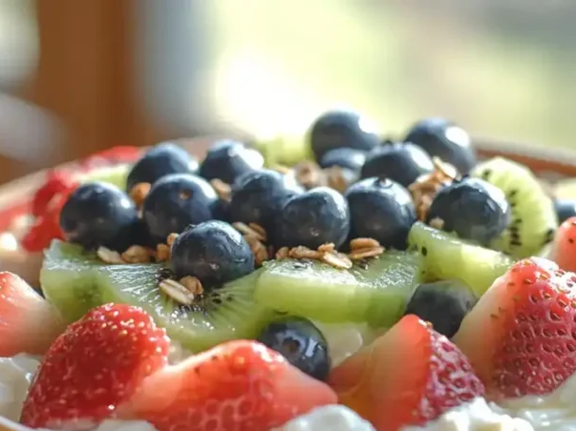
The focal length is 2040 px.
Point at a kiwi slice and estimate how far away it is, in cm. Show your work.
Pixel: (144, 292)
Edge pixels: (40, 271), (266, 323)
Apparent size = √((266 - 40)² + (323 - 271)²) = 232 px
Physical size ≈ 4.4 cm
Depth = focal length · physical size / apparent size = 2040 · 4.4 / 232 = 38.7 cm
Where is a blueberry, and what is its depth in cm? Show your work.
Pixel: (211, 254)
Edge pixels: (170, 252), (254, 256)
Apparent size = √((254 - 170)² + (256 - 252)²) = 84 px
Physical size ≈ 1.6 cm
Depth = focal length · physical size / apparent size = 2040 · 1.6 / 84 = 38.9 cm
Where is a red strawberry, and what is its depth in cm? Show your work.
Pixel: (227, 395)
Edge pixels: (119, 408), (325, 384)
Apparent size = √((325 - 119)² + (408 - 384)²) = 207 px
Physical size ≈ 3.6 cm
Depth = focal length · physical size / apparent size = 2040 · 3.6 / 207 = 35.5 cm
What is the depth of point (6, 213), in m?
0.45
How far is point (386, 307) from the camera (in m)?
0.39
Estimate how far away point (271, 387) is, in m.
0.35
